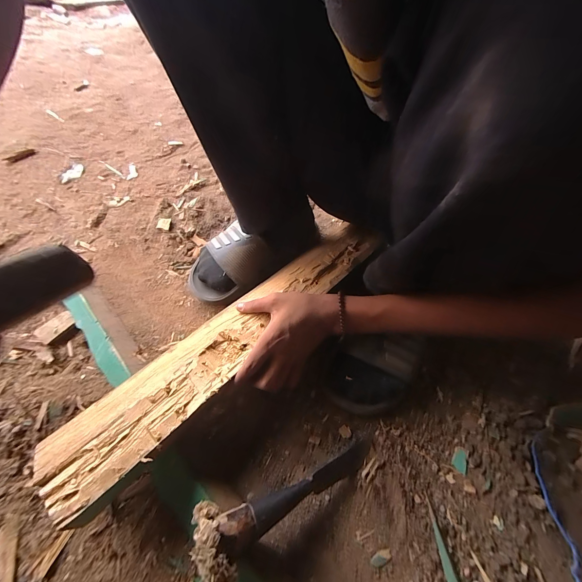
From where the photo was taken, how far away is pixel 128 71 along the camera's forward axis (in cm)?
93.4

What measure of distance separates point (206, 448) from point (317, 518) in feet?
0.470

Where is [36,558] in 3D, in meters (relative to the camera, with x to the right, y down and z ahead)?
(-0.246, 0.259, 0.267)

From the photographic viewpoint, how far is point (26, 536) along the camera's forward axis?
0.274 metres

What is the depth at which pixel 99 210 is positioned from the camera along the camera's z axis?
21.78 inches

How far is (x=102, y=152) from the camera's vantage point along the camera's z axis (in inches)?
26.51

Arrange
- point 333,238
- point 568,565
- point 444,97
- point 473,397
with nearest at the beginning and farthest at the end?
point 444,97 < point 568,565 < point 473,397 < point 333,238

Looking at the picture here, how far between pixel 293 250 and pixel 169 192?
0.336 metres

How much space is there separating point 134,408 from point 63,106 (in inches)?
37.51

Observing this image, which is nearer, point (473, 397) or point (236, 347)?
point (236, 347)

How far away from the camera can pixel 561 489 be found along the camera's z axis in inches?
12.48

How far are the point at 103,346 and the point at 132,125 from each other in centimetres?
68.1

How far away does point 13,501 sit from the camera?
28.8 cm

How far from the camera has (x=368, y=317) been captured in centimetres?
30.9

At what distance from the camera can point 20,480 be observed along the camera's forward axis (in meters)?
0.298

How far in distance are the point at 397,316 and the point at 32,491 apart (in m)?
0.435

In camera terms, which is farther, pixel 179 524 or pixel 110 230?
pixel 110 230

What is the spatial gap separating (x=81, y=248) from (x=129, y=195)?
0.162 metres

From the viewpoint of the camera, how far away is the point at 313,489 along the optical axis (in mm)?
287

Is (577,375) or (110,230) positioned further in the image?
(110,230)

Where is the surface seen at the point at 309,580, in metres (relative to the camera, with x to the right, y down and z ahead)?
(0.018, 0.278, 0.264)

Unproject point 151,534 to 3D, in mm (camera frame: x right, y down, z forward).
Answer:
(-142, 248, 280)

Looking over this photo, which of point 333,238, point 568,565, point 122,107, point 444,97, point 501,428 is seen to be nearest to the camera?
point 444,97
